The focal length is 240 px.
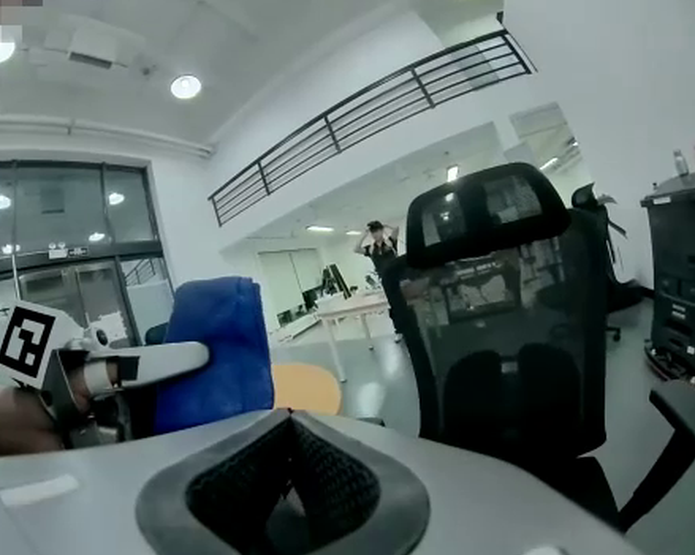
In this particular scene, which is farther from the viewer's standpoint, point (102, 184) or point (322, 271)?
point (322, 271)

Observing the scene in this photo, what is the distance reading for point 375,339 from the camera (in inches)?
142.52

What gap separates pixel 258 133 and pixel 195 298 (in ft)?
16.51

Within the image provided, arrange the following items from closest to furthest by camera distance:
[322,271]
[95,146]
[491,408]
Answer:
[491,408] → [95,146] → [322,271]

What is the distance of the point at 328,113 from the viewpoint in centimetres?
344.9

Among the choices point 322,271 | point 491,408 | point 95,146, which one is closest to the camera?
point 491,408

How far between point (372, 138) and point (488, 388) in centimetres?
359.6

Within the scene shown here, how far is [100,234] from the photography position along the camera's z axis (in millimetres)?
2695

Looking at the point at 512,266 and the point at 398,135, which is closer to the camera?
the point at 512,266

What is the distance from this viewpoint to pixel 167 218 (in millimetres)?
3648

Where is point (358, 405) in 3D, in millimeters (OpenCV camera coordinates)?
(126, 1076, 1882)

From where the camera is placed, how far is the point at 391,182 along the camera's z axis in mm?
4100

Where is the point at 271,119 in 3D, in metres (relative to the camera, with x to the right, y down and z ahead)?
(-1.300, -3.024, 3.917)

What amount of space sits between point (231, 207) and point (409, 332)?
4.94 metres

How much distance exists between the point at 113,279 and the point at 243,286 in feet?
14.79

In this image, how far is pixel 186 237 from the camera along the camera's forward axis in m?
3.94

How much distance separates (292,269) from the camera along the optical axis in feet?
21.96

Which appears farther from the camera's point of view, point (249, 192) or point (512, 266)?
point (249, 192)

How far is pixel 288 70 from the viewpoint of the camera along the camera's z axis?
3517 millimetres

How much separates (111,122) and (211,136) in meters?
2.16

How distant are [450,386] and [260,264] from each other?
18.560ft

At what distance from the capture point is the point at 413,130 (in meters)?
3.06

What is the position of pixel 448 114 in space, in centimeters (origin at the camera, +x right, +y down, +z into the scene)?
(141.3, -212.9, 284.2)
